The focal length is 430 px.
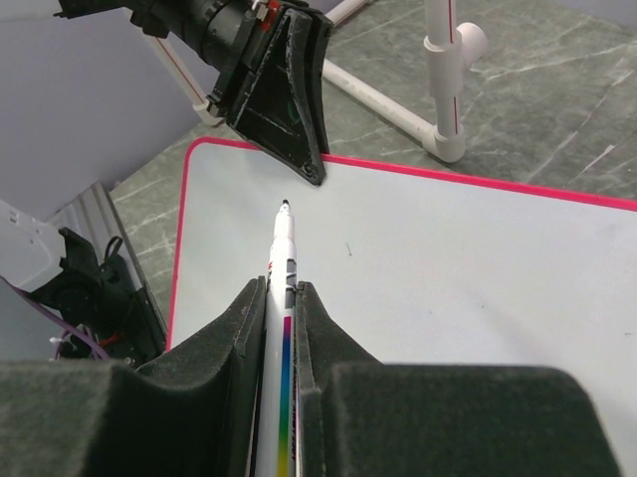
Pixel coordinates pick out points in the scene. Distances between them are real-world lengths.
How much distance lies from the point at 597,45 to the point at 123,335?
2.355ft

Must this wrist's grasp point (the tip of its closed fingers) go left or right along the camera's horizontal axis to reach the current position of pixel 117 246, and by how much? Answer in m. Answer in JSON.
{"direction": "left", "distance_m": 0.292}

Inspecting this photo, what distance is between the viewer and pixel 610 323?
0.255 m

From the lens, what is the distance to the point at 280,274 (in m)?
0.143

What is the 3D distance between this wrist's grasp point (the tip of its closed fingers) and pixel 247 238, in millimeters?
245

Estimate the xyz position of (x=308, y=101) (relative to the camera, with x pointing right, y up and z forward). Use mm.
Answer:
(-8, 104, 327)

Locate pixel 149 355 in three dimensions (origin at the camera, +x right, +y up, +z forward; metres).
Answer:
(-0.211, -0.146, 0.530)

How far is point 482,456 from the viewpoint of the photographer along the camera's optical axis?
31 millimetres

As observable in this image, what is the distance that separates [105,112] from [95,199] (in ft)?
0.503

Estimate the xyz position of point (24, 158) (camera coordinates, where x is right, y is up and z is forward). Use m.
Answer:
(-0.470, 0.128, 0.662)

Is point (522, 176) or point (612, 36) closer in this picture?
point (522, 176)

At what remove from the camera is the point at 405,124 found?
1.863 feet

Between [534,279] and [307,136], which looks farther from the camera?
[307,136]

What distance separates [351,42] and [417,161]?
0.297 m

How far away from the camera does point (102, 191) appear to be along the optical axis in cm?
74.2

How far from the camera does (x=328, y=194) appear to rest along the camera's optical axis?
0.348 m

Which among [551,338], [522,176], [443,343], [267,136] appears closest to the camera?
[551,338]

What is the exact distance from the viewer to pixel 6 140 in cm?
63.0

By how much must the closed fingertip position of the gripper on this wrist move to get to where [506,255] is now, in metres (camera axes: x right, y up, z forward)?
(0.135, 0.007, 0.139)

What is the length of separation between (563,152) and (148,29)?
17.70 inches

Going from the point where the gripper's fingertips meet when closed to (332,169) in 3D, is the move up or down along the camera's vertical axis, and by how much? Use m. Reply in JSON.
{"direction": "up", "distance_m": 0.073}

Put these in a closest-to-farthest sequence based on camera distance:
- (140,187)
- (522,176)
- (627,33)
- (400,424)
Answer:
(400,424) → (522,176) → (627,33) → (140,187)

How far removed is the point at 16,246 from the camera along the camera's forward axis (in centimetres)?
41.6

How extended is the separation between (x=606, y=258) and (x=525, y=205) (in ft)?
0.179

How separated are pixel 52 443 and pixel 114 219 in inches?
29.00

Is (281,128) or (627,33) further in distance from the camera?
(627,33)

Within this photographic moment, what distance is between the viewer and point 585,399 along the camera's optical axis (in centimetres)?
3.4
